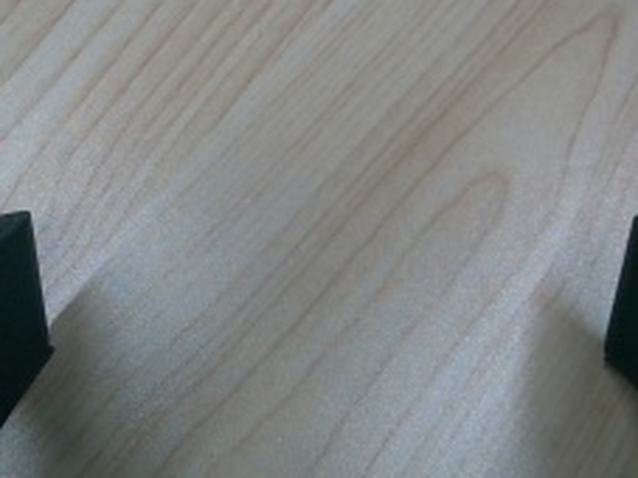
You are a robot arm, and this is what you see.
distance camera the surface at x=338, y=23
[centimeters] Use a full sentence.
From the lens, the surface at x=338, y=23 is about 12.7 cm away.
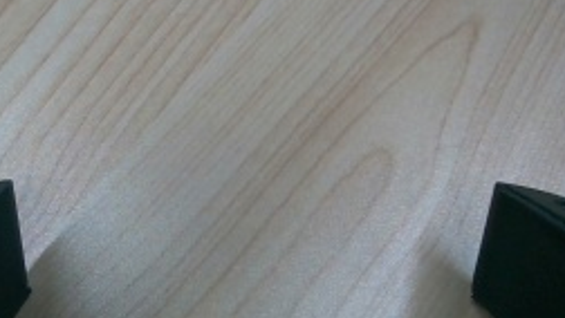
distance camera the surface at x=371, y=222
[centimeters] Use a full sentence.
From the lens, the surface at x=371, y=222 is about 10.8 cm away.
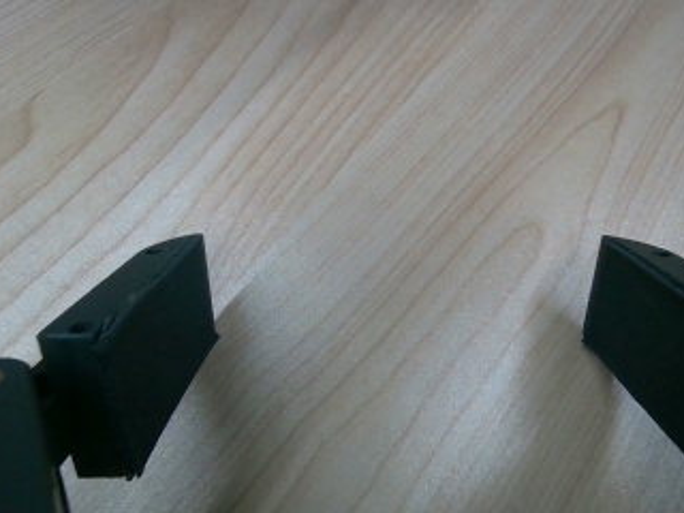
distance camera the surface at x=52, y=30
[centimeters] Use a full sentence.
From the lens, the surface at x=52, y=30 is about 14.7 cm away.
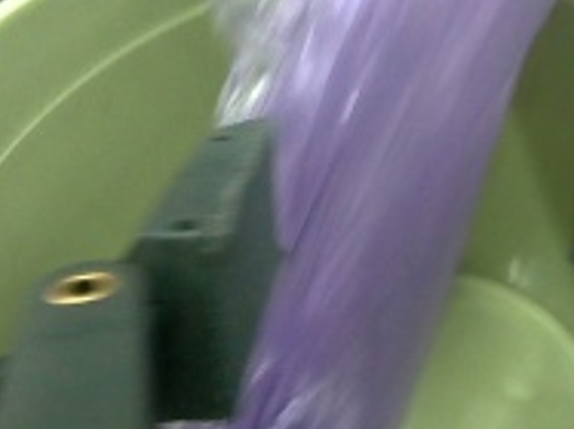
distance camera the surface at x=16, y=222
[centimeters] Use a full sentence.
From the lens, the surface at x=16, y=222 is about 20.3 cm away.
